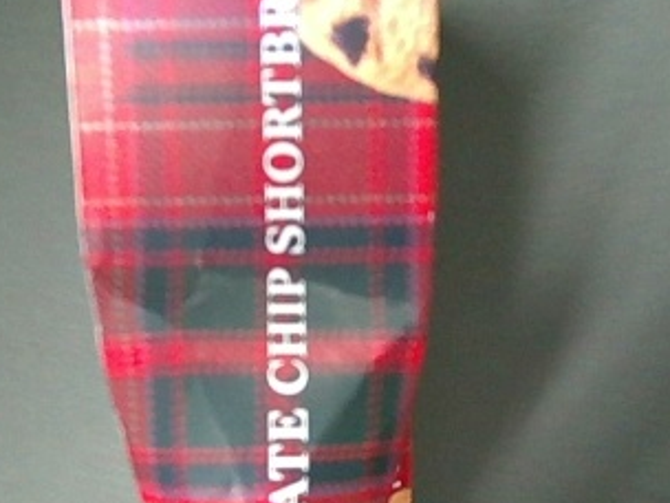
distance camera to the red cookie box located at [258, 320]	8 centimeters.
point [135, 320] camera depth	8 centimeters.
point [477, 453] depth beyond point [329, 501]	11 centimeters.
